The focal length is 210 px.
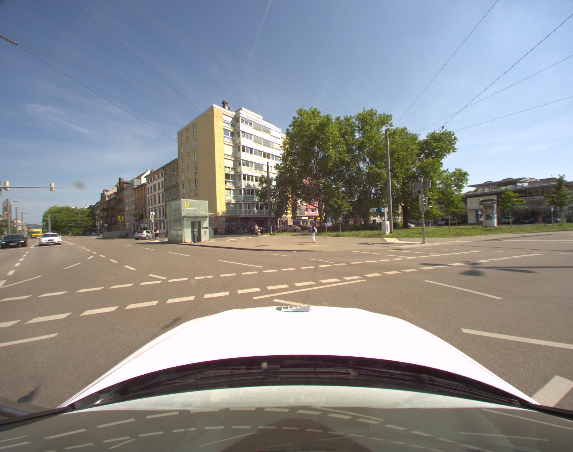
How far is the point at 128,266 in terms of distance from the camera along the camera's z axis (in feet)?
27.7

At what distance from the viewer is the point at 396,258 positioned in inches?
343

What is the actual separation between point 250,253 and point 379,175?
908 inches

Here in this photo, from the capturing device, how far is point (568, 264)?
21.1ft

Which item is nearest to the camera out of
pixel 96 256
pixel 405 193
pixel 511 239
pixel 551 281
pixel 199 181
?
pixel 551 281

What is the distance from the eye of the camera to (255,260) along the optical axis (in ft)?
30.6

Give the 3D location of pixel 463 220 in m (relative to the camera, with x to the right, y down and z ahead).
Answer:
(43.29, -1.06, 53.70)

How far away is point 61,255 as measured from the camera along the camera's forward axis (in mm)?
13619

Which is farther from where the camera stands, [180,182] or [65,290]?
[180,182]

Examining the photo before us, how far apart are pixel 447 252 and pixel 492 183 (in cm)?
6301

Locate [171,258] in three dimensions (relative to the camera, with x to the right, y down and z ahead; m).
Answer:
(-6.02, 1.66, 10.82)

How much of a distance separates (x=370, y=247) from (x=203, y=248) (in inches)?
455

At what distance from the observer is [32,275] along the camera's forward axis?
773cm

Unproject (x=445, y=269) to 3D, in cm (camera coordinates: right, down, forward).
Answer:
(467, 133, 646)

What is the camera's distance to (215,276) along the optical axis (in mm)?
6449

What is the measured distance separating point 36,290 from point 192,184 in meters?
41.2

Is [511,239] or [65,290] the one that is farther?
[511,239]

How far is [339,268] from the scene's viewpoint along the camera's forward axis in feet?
23.1

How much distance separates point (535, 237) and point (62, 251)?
1391 inches

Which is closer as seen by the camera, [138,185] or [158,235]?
[158,235]

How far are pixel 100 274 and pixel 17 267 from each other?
6.48 meters

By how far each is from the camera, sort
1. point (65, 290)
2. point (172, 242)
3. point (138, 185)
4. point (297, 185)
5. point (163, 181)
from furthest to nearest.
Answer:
point (138, 185)
point (163, 181)
point (297, 185)
point (172, 242)
point (65, 290)

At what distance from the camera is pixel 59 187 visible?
2108 cm
